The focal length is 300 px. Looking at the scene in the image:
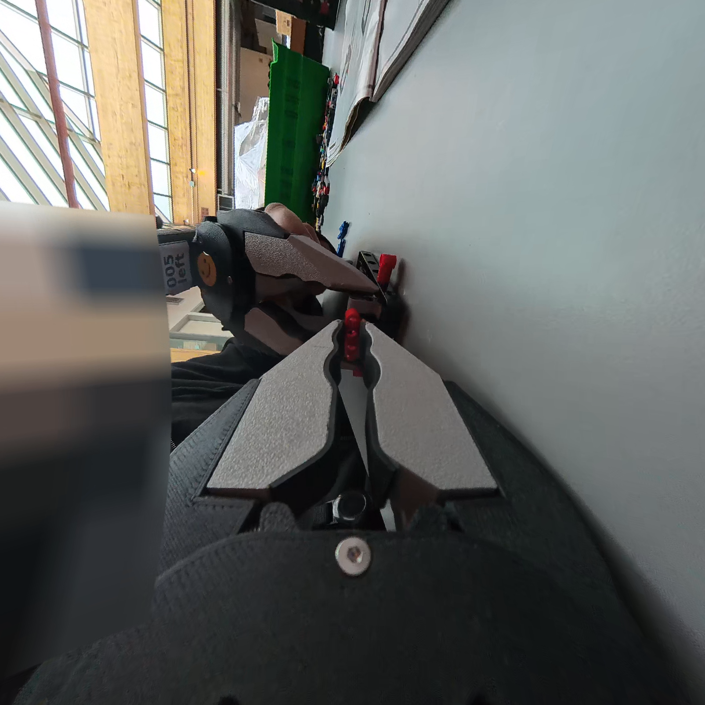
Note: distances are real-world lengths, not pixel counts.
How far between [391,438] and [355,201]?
0.27 meters

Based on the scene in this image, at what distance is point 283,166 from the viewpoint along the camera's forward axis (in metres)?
0.58

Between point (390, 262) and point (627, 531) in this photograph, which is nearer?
point (627, 531)

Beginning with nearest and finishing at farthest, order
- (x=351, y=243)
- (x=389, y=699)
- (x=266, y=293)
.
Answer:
(x=389, y=699) → (x=266, y=293) → (x=351, y=243)

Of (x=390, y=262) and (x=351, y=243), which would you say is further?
(x=351, y=243)

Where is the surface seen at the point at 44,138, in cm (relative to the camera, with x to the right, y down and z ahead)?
(-450.2, -312.2, 432.5)

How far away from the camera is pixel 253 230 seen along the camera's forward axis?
19.2cm

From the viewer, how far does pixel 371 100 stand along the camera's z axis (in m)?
0.26

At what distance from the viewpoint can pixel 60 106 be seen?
12.340ft

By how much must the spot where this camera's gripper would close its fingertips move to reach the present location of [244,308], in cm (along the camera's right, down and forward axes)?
(-8.2, -1.9, 7.4)

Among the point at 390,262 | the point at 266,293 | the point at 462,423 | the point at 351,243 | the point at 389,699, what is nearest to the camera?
the point at 389,699

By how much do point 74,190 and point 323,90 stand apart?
544.3 centimetres

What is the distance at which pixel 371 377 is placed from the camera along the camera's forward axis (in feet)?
0.37

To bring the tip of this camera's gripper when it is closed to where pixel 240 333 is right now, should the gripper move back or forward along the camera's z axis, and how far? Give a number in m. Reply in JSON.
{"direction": "forward", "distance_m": 0.082}

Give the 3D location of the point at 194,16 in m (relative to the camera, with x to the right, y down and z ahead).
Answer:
(-2.633, -5.594, 4.927)

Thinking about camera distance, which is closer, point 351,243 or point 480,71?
point 480,71

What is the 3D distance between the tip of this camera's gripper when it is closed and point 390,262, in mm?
40

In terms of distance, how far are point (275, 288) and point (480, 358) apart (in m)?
0.16

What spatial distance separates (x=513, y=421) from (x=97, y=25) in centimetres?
630.3

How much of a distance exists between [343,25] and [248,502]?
2.068 feet

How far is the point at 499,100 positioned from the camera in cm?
9.7

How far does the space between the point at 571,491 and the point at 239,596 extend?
2.73 inches

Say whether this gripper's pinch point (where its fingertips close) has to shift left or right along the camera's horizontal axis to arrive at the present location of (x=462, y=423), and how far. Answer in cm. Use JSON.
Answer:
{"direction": "right", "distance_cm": 3.0}

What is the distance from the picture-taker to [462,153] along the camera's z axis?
0.12 m

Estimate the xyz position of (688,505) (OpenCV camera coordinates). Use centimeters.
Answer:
(5.4, 2.5, 4.7)

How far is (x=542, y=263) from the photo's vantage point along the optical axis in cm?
7.7

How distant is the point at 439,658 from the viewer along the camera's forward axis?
0.04 metres
